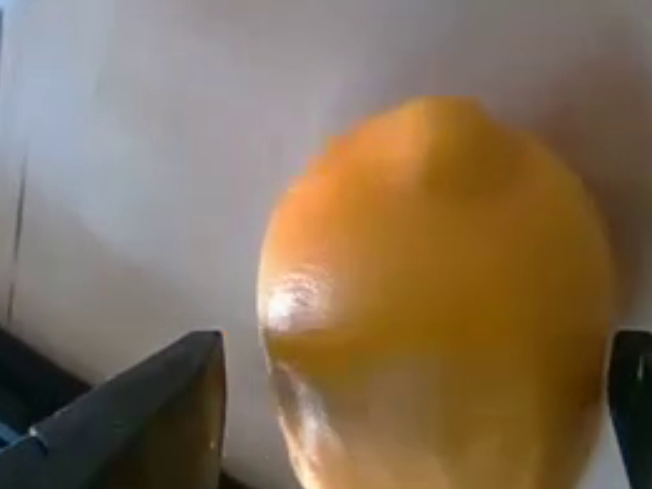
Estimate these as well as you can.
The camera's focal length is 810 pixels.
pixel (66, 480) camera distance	7cm
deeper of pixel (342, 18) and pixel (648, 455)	Pixel (342, 18)
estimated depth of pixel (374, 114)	13cm
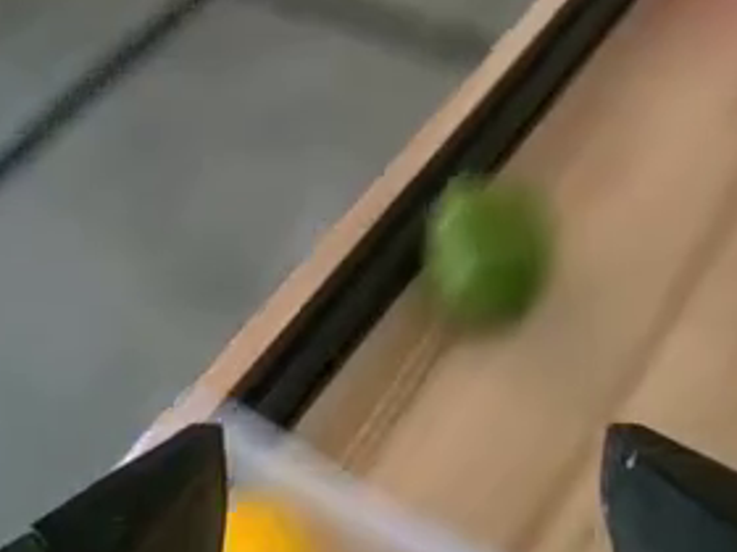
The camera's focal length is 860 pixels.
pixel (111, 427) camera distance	133cm
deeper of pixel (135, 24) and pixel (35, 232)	Pixel (135, 24)
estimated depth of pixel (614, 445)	10cm
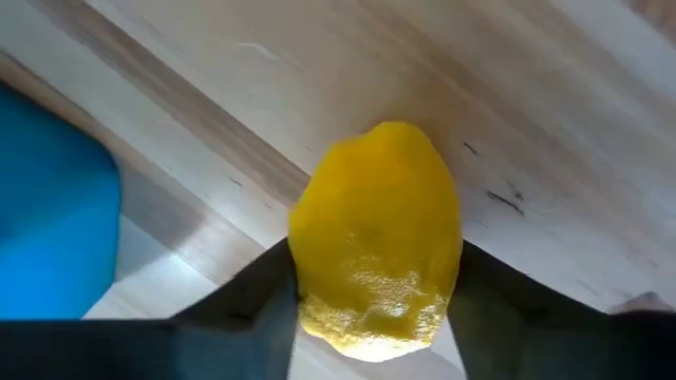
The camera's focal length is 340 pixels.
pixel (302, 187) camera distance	12cm
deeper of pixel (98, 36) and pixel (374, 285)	Pixel (98, 36)
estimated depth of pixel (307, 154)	11cm
